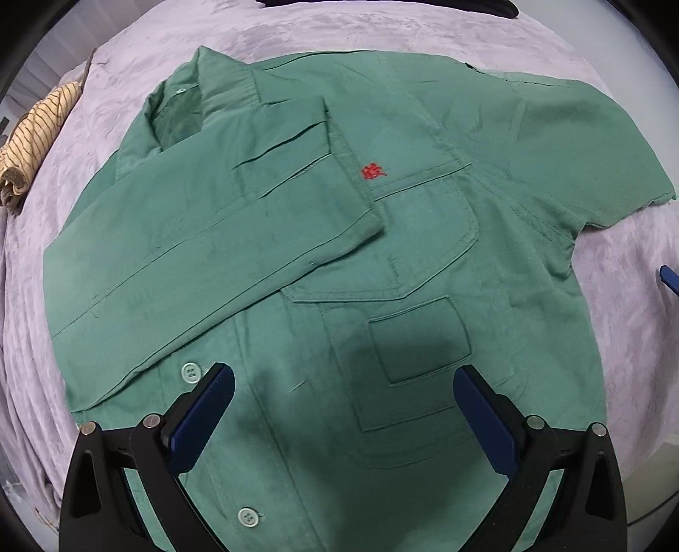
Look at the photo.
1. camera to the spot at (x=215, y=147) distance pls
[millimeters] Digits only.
183
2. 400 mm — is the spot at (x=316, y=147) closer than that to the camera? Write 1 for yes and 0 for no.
1
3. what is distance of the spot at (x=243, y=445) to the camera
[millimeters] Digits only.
146
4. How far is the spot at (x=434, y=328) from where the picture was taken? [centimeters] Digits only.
16.0
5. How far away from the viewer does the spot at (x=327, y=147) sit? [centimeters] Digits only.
17.9
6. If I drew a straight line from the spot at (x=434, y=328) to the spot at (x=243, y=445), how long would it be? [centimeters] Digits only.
15.1
